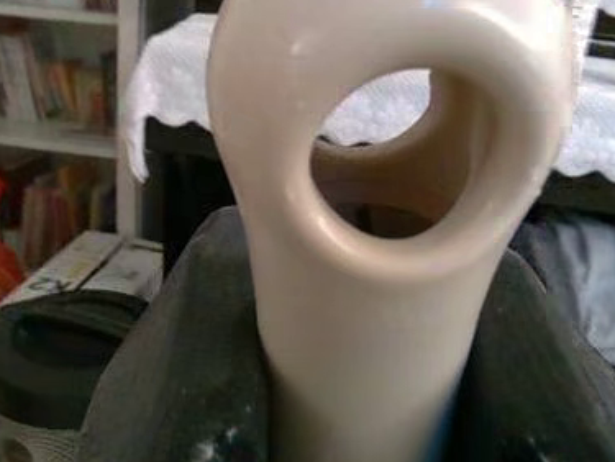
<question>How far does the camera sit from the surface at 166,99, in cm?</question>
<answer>83.2 cm</answer>
